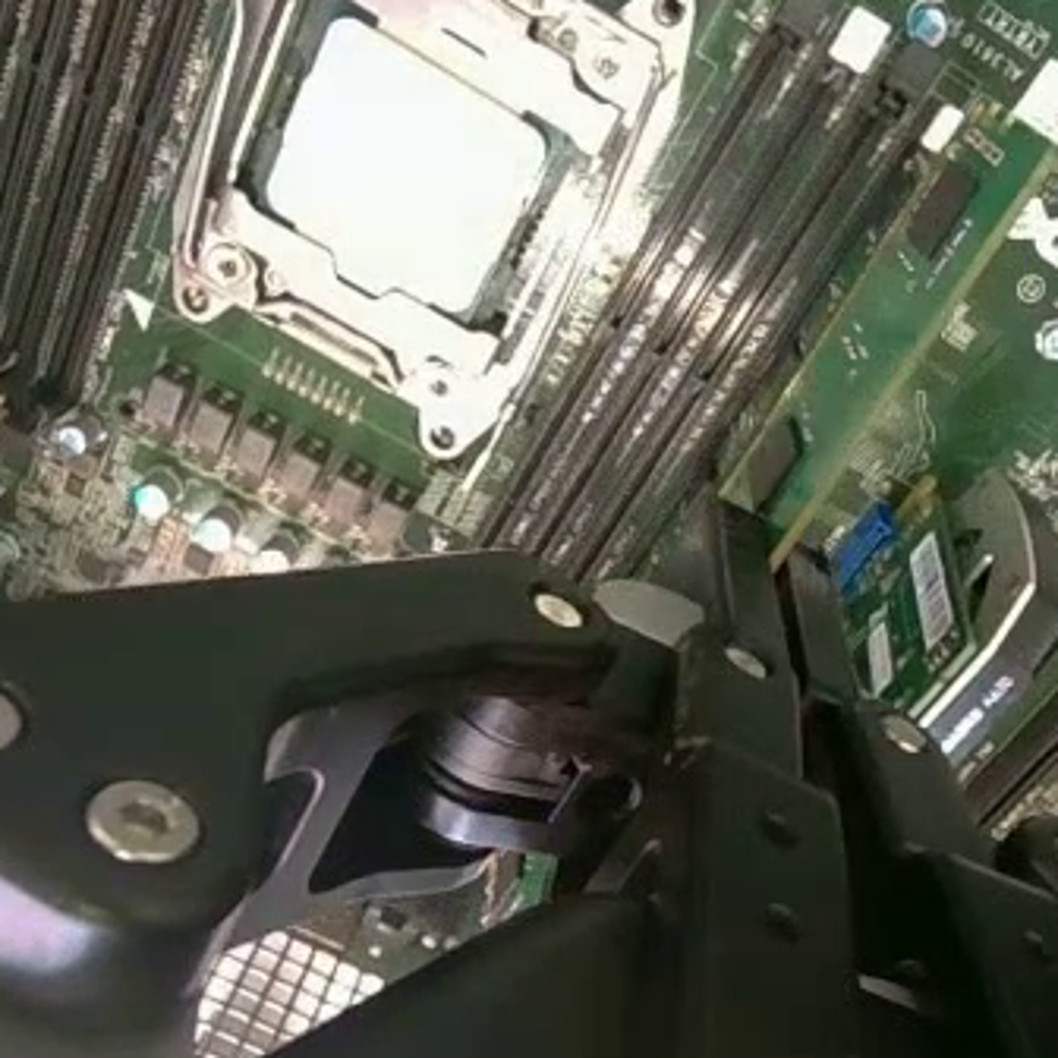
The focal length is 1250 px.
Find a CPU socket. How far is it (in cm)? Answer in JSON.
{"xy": [429, 130], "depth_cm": 22.2}
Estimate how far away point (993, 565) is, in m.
0.209
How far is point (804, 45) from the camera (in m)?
0.205
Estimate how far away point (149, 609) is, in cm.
9.1
